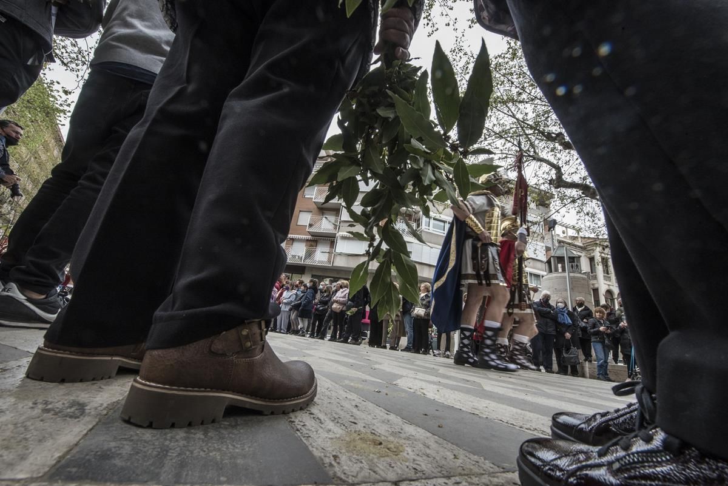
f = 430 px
Prompt: What's the camera depth reading for the brown leather boot at (x=216, y=380) (centimeters)? Answer in JSON.
Response: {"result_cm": 64.6}

Prompt: How far back from the lens is the black shiny leather shoe at (x=608, y=420) (centimeters)? Answer in JSON.
Response: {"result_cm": 70.2}

Prompt: The surface at (x=564, y=2) or the surface at (x=129, y=174): which one is nearer the camera? Answer in JSON.
Response: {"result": "surface at (x=564, y=2)"}

Prompt: What is the distance between the camera and the surface at (x=269, y=187) (centimeters)? Answer in JSON.
Response: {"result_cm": 68.4}

Prompt: Depth to the surface at (x=255, y=383), please. I need it in centimeters. Answer in JSON.
Response: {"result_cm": 67.0}

